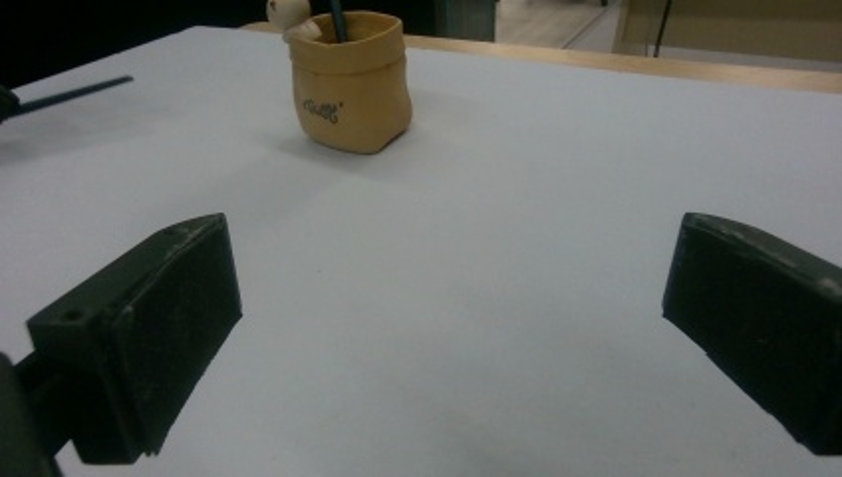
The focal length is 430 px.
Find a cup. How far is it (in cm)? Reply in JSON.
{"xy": [350, 84], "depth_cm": 27.3}
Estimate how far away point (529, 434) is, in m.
0.148
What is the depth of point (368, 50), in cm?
26.2
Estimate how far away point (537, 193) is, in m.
0.254
